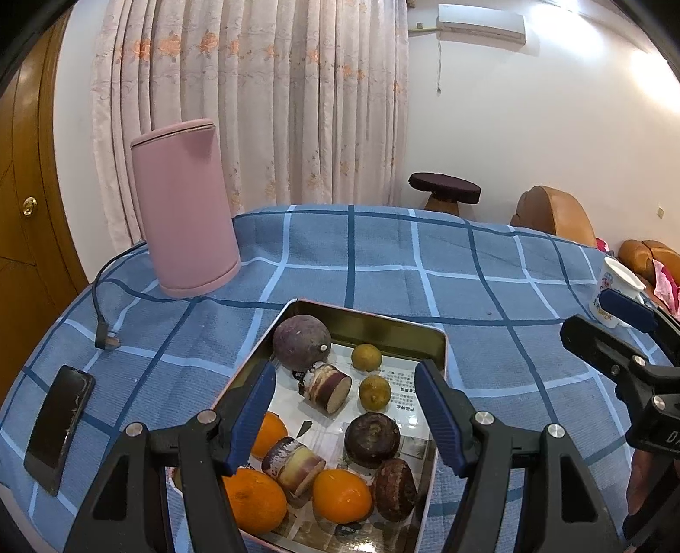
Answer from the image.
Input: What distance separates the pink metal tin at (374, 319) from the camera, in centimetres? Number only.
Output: 23.4
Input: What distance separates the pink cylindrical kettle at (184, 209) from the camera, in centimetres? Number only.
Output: 27.8
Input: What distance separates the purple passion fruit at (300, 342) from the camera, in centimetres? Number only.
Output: 20.8
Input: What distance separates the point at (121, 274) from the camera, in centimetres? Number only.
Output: 32.9
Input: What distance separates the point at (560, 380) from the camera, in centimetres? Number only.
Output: 20.6
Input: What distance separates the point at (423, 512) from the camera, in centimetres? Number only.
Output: 9.7
